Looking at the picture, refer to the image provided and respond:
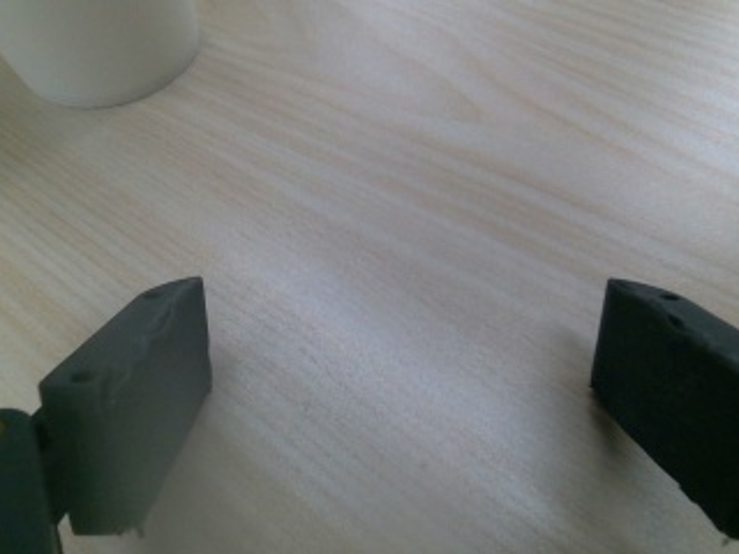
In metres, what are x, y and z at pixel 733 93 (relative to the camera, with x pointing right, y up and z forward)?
(0.112, 0.057, 0.156)

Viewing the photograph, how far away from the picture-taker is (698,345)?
70 mm

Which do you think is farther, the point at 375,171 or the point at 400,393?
the point at 375,171

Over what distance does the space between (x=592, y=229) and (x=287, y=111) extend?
0.090m

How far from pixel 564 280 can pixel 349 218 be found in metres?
0.055

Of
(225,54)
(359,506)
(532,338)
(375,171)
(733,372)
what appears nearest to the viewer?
(733,372)

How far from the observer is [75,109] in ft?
0.472

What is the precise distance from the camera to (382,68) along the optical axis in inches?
6.16

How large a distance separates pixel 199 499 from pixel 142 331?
0.041m

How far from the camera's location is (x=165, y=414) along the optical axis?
73 mm

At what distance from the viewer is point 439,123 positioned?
146mm

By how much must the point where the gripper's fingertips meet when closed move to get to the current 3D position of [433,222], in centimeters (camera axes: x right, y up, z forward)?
(1.0, 2.0, 1.7)

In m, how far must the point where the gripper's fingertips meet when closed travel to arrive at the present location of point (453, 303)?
0.015

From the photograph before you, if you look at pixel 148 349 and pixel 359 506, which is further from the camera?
pixel 359 506

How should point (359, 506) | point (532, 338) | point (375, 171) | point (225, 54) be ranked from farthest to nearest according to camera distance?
1. point (225, 54)
2. point (375, 171)
3. point (532, 338)
4. point (359, 506)

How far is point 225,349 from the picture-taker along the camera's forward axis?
108 mm

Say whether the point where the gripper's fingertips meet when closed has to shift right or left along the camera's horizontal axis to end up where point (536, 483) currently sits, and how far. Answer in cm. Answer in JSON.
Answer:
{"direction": "right", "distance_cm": 2.7}

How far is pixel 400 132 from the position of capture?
14.3 cm

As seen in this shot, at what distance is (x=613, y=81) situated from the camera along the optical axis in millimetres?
156

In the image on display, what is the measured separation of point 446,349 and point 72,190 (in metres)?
0.103

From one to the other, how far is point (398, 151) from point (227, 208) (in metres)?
0.049

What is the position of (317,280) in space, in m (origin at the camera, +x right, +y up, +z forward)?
(-0.012, -0.001, 0.119)

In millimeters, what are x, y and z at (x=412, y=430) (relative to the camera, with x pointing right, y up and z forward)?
(9, -31, 102)

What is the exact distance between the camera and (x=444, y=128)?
145 millimetres

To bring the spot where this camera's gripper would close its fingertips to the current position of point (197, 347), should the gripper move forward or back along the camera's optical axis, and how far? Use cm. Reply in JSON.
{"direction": "back", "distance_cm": 2.7}

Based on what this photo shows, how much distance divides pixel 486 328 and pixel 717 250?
0.065 meters

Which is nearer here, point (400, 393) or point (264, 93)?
point (400, 393)
